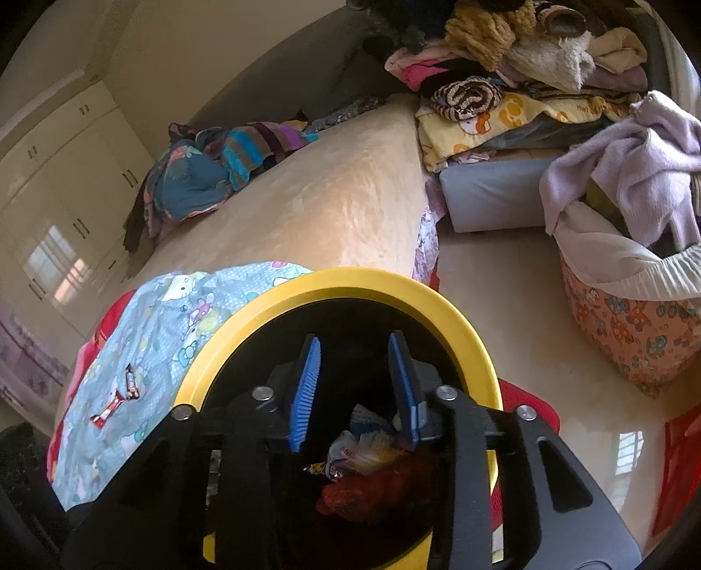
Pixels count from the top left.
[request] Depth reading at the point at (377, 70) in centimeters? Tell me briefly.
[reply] 101.0 cm.
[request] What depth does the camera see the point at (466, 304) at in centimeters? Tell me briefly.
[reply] About 70.3 cm from the camera.
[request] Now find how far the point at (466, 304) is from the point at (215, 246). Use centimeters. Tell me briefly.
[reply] Around 69.5 cm.
